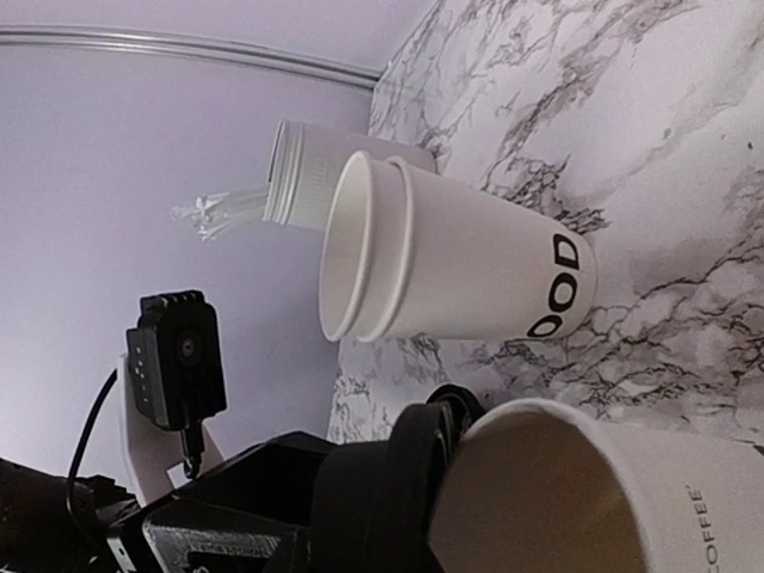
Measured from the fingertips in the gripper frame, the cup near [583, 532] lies 0.07 m right, 0.02 m down and 0.02 m forward.
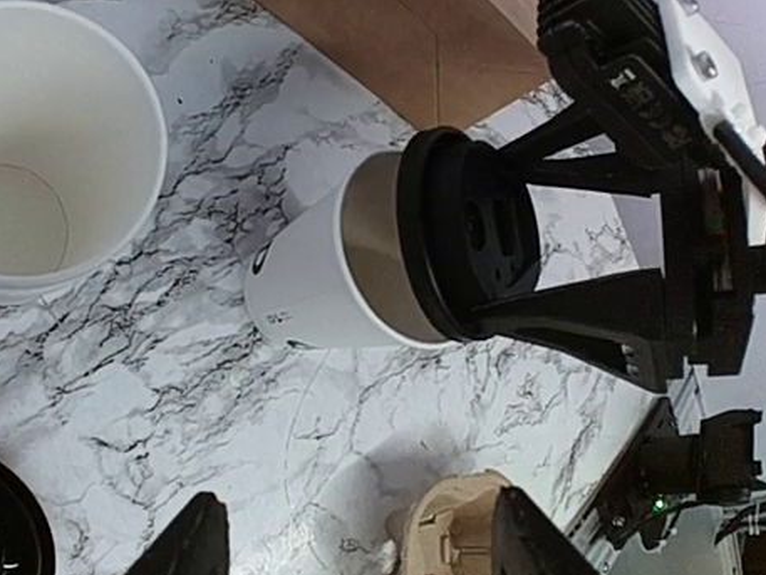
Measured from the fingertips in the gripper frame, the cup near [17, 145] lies 0.15 m left, 0.03 m up and 0.14 m forward.
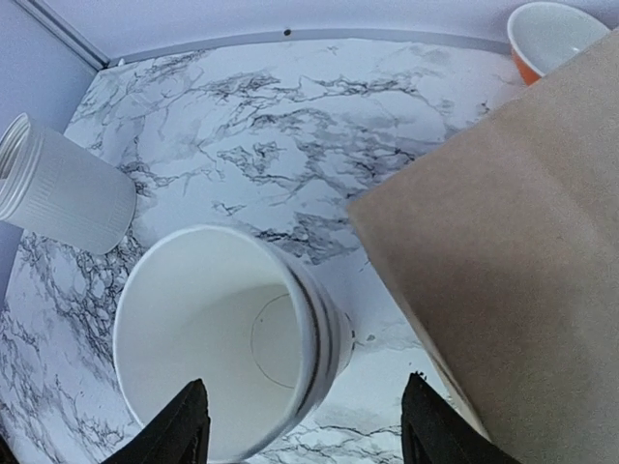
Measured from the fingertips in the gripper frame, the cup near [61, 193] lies 0.22 m left, 0.01 m up and 0.18 m forward.
